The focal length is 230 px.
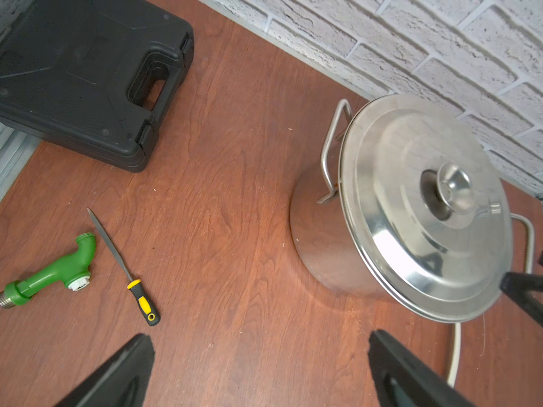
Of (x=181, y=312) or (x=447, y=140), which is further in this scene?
(x=181, y=312)

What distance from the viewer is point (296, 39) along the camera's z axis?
50.1 cm

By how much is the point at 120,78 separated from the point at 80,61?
45mm

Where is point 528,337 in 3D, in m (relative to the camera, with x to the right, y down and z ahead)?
(0.570, 0.279, 0.522)

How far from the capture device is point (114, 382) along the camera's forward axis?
0.221 feet

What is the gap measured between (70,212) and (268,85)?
37.8 centimetres

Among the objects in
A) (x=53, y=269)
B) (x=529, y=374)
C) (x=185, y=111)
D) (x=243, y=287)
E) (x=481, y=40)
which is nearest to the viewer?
(x=53, y=269)

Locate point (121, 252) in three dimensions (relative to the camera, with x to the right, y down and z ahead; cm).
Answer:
(-20.0, 6.2, 29.5)

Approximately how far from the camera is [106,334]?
27.0 centimetres

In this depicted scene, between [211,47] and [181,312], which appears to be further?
[211,47]

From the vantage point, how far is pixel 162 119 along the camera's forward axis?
1.058 feet

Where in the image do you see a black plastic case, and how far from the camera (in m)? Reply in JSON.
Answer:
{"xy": [75, 77], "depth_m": 0.266}

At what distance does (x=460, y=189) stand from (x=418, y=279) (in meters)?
0.107

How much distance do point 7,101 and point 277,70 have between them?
0.401 m

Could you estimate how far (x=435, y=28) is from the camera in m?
0.423

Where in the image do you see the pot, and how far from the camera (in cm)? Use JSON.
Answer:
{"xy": [322, 239], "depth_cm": 29.8}

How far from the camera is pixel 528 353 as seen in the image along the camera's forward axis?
512 mm

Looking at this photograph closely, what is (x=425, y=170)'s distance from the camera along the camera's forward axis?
25.1 cm

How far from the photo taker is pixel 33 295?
246 millimetres
